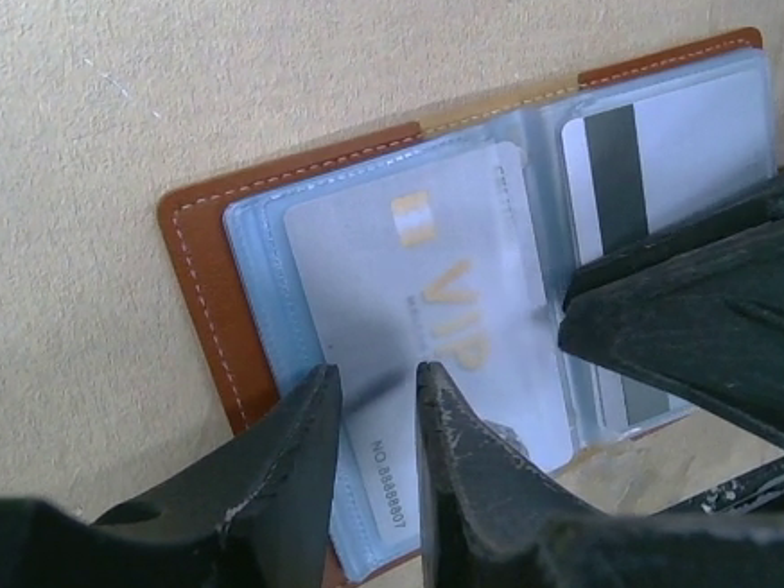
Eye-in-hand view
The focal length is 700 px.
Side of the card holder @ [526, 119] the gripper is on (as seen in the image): left
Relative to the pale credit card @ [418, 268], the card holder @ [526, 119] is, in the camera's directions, 2.4cm to the right, 3.3cm up and 0.3cm forward.
